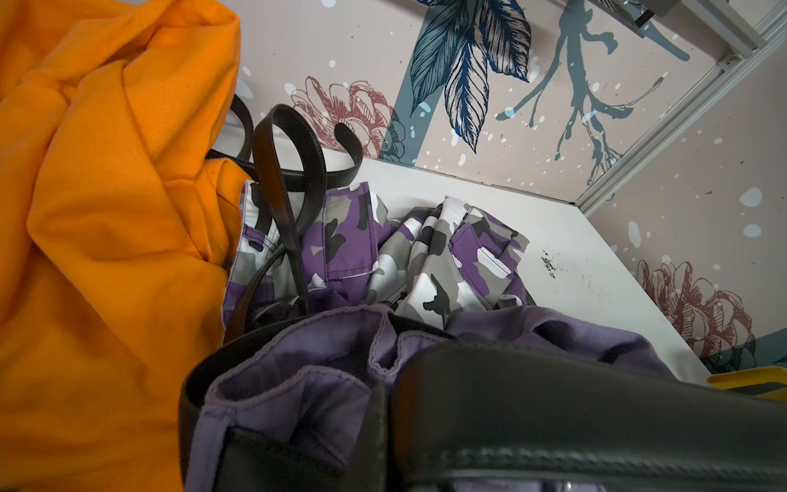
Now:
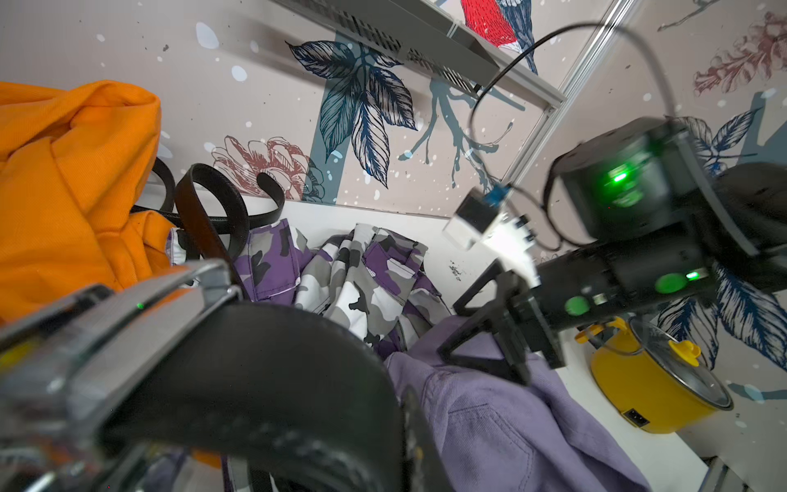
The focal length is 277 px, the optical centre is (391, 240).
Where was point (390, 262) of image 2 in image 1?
[481, 252]
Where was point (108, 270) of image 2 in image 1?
[178, 224]
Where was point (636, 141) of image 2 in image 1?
moved
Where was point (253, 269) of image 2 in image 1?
[327, 241]
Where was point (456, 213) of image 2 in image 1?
moved
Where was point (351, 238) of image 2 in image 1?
[437, 214]
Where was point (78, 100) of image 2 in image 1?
[152, 16]
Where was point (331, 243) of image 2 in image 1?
[414, 218]
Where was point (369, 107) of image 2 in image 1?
[474, 47]
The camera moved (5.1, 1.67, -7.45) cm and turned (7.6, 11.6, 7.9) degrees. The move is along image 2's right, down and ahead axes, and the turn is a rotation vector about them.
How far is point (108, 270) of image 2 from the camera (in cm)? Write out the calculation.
Same point in image 1: (178, 224)
Lens distortion: small
Without the rotation = (178, 224) rotated by (-7.6, -11.6, -7.9) degrees = (70, 302)
Parallax in x = 70 − 108 = -38 px
Pixels from centre = 70 − 391 = -321 px
Depth = (focal length × move right − pixels from centre × move ahead) / parallax = (277 × 5.1 − (-321) × (-7.45)) / (-38) = (1412.7 − 2391.45) / (-38) = -978.75 / (-38) = 25.8 cm
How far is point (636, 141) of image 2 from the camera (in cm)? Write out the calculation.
Same point in image 1: it moved, so can't triangulate
Depth by eye ≈ 17.3 cm
